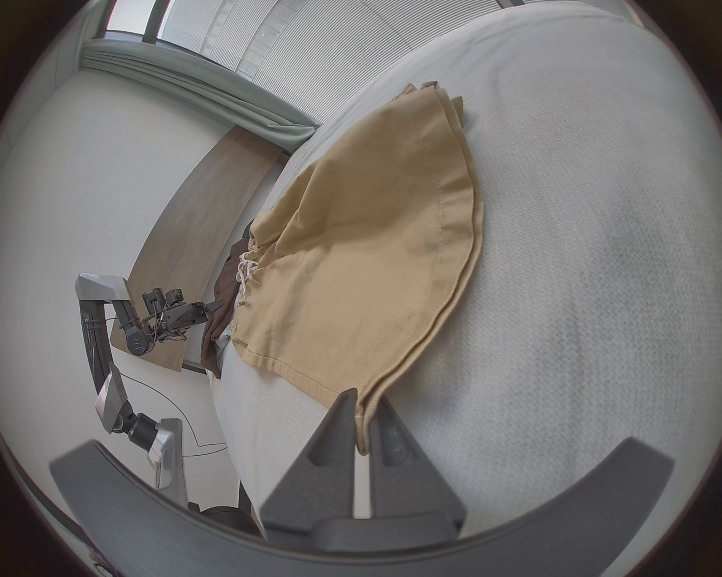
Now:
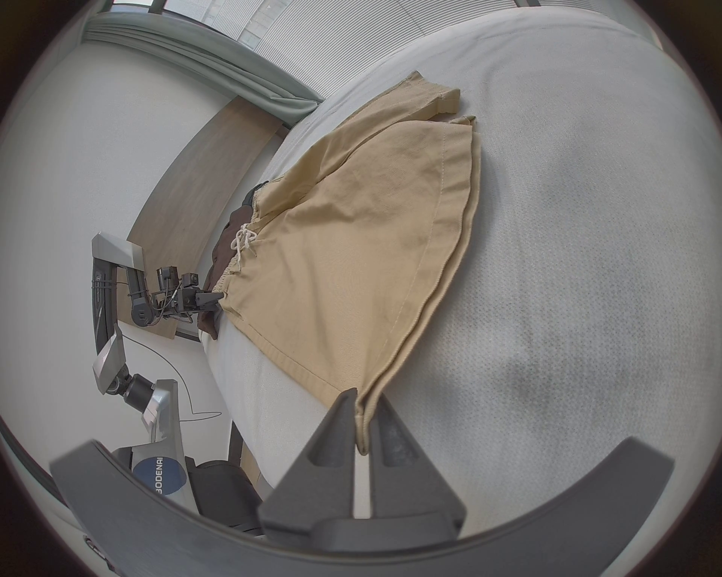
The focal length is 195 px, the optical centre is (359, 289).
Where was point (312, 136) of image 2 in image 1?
[309, 164]
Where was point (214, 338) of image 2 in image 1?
[217, 376]
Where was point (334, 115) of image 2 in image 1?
[332, 137]
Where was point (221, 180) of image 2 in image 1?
[223, 210]
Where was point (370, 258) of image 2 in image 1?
[367, 334]
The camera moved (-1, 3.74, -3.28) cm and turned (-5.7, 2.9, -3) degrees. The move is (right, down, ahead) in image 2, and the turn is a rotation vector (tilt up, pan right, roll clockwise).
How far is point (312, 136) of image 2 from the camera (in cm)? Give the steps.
In image 1: (309, 164)
Lens distortion: too large to triangulate
Estimated depth ~ 49.3 cm
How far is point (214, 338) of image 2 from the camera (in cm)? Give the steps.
In image 1: (217, 376)
Lens distortion: too large to triangulate
Estimated depth ~ 42.8 cm
